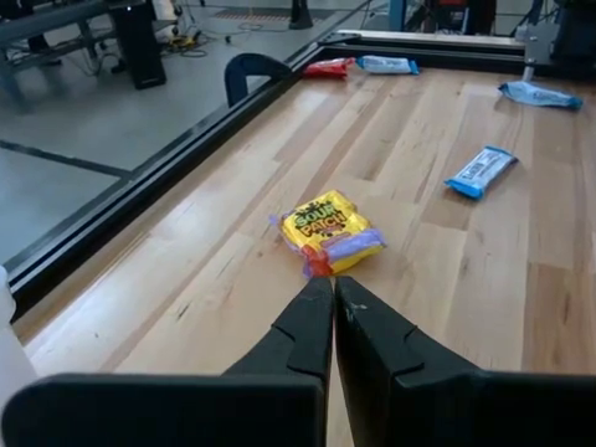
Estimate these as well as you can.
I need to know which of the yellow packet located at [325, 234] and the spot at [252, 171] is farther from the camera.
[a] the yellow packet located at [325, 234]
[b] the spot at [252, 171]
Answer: [b] the spot at [252, 171]
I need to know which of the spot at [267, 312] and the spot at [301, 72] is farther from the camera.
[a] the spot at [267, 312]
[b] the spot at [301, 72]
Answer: [b] the spot at [301, 72]
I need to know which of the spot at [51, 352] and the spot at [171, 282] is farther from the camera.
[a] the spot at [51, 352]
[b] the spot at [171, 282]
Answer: [b] the spot at [171, 282]
